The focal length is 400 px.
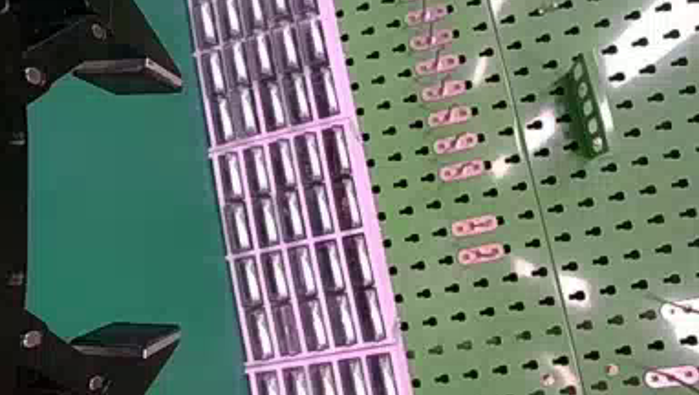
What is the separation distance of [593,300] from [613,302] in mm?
31

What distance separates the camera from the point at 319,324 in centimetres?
56.3

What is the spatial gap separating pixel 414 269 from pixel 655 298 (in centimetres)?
39.3

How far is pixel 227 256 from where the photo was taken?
0.596 meters

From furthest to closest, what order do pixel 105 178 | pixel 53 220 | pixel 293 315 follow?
pixel 293 315, pixel 105 178, pixel 53 220

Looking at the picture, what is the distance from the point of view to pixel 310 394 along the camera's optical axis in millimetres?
551

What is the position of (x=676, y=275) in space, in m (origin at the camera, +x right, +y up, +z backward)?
(0.532, -0.127, -0.621)

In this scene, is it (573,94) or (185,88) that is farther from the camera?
(573,94)

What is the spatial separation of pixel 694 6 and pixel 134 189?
90.1cm

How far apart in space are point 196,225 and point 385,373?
33.0cm

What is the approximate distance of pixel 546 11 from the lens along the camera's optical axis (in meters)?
0.698

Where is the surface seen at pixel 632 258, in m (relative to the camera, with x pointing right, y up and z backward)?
(0.468, -0.101, -0.634)

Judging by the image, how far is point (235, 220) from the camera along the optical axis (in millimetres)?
598

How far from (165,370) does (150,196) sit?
19.7 cm

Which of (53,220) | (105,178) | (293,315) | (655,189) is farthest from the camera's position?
(655,189)

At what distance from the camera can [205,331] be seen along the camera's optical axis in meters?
0.506

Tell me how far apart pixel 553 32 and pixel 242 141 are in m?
0.568

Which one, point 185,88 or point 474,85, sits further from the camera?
point 474,85

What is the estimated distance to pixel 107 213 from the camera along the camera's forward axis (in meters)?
0.403

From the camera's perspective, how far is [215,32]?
24.80 inches

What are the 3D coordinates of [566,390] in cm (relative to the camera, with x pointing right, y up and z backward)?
(36.2, -32.2, -63.6)

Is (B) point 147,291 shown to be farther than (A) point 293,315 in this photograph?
No

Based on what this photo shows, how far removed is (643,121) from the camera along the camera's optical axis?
650mm
